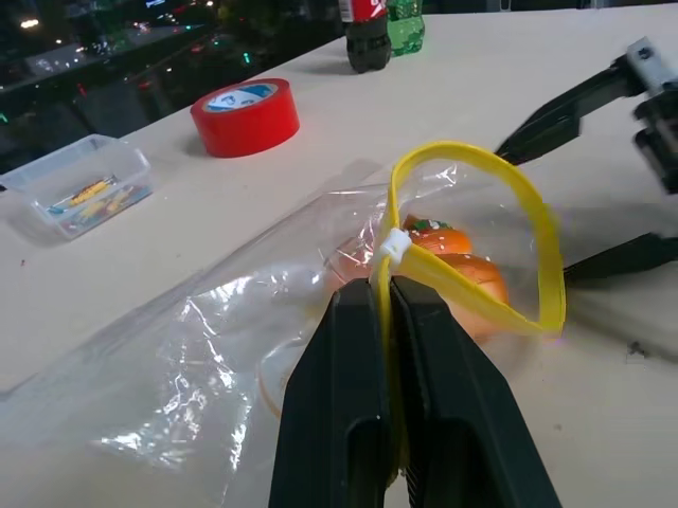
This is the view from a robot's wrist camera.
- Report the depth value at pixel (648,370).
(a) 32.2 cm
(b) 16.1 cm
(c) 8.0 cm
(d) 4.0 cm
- b
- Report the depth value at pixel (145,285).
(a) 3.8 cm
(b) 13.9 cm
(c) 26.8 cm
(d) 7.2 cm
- c
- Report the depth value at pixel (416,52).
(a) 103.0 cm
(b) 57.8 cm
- b
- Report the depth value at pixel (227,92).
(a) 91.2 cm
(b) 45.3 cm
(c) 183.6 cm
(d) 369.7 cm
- b
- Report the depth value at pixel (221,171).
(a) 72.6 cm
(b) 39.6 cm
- b
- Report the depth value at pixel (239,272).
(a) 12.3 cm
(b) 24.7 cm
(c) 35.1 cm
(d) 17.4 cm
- b
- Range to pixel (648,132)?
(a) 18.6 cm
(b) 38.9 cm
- a
